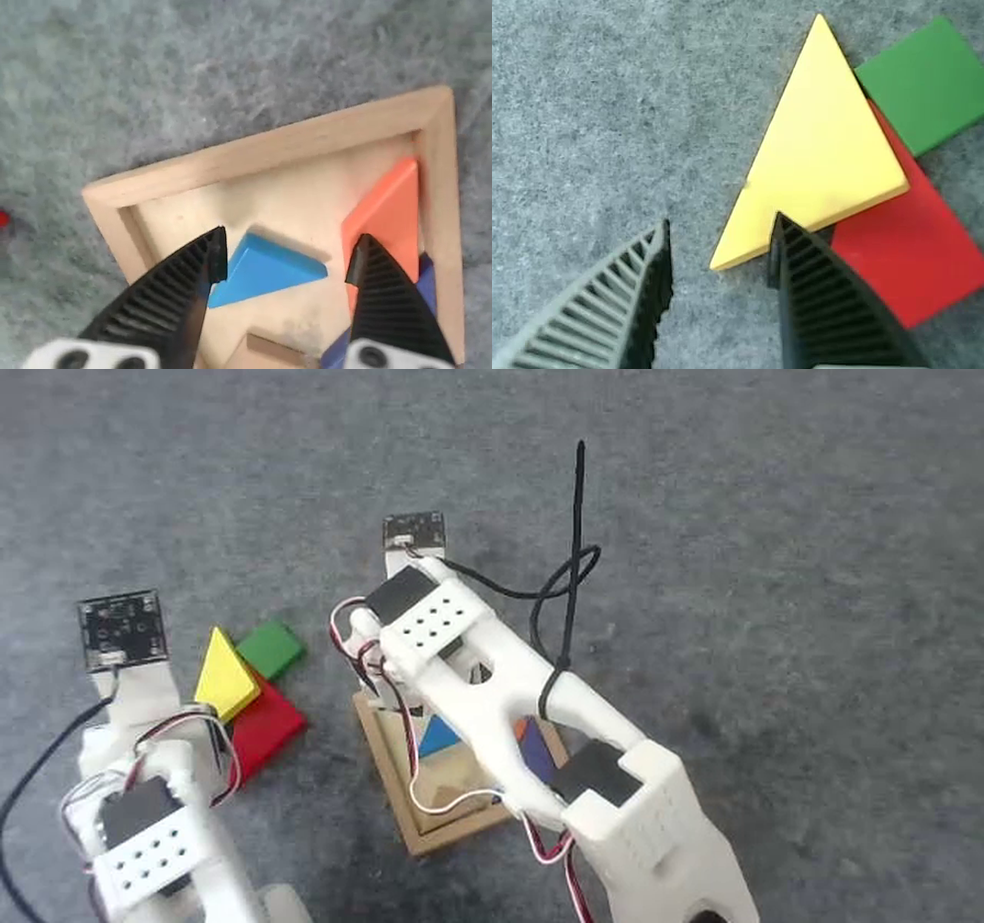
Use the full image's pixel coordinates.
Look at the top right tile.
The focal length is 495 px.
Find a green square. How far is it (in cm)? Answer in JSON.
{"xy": [931, 86], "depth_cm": 16.0}
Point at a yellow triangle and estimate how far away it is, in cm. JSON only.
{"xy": [823, 163], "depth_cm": 15.6}
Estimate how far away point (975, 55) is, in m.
0.16
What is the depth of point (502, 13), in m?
0.21
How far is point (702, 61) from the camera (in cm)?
18.6
